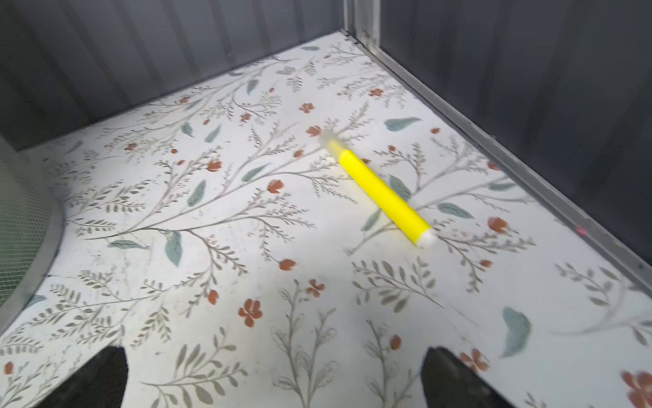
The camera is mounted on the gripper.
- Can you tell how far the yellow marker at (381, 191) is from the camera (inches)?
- Roughly 9.4 inches
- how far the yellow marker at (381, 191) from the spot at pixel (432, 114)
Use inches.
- Roughly 4.4 inches
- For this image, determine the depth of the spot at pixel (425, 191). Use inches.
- Roughly 9.8 inches
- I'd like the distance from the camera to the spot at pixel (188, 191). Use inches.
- Roughly 10.9 inches
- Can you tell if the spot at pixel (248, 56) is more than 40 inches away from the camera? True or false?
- False
